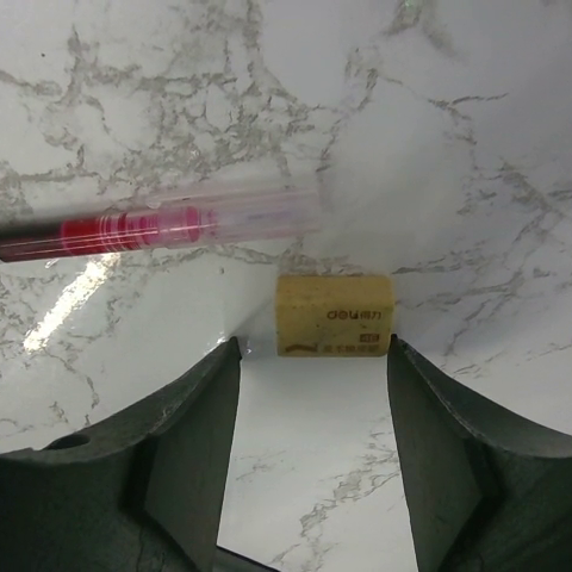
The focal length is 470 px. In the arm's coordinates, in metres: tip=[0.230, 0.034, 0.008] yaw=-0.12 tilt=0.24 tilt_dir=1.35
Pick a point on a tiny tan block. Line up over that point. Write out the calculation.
Tiny tan block: at (333, 316)
Where the gripper would land: (312, 352)
Gap right in the picture ≈ 0.006 m
Gap up in the picture ≈ 0.022 m
Picture right, in the arm's axes = (cos(yaw), sin(yaw)) = (cos(-0.12), sin(-0.12)) = (0.993, -0.120)
Picture up, in the arm's axes = (-sin(yaw), cos(yaw)) = (0.120, 0.993)
Move = gap right × picture right + gap up × picture up = 0.006 × (0.993, -0.120) + 0.022 × (0.120, 0.993) = (0.009, 0.021) m
Goal = tip + move = (0.230, 0.034) + (0.009, 0.021) = (0.239, 0.055) m
Length of the move = √(0.009² + 0.021²) = 0.023 m
Lined up already (within 0.02 m)? 0.023 ≥ 0.02, so no
